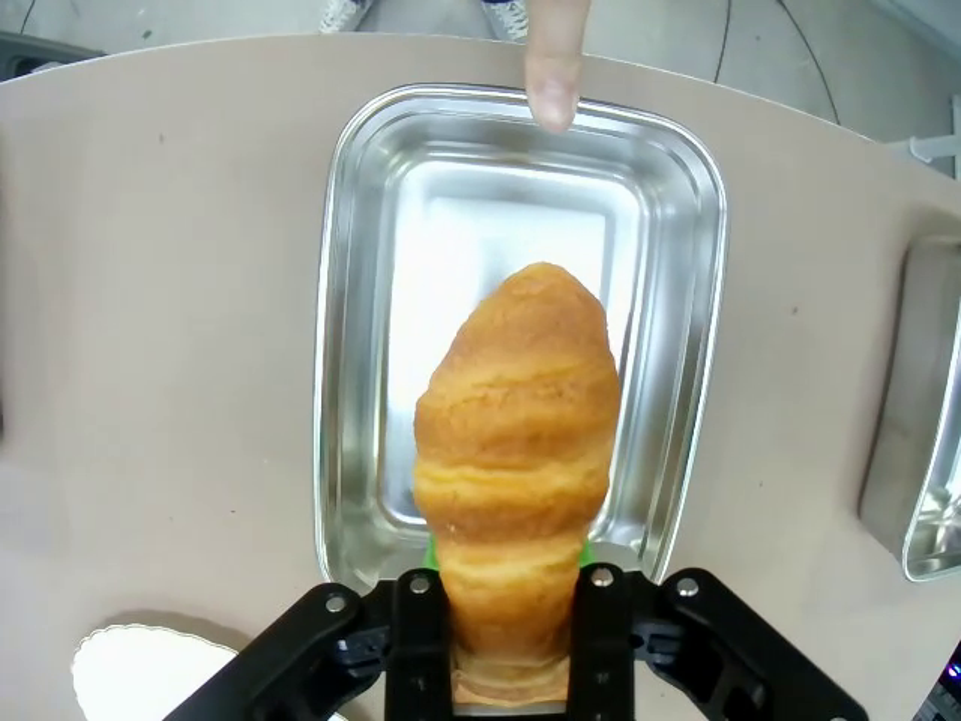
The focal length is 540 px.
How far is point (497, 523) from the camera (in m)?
0.100
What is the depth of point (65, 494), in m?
0.231
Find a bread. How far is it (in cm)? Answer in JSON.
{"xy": [515, 419], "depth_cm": 10.1}
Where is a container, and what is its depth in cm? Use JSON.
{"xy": [452, 194], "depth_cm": 20.7}
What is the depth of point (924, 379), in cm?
19.8
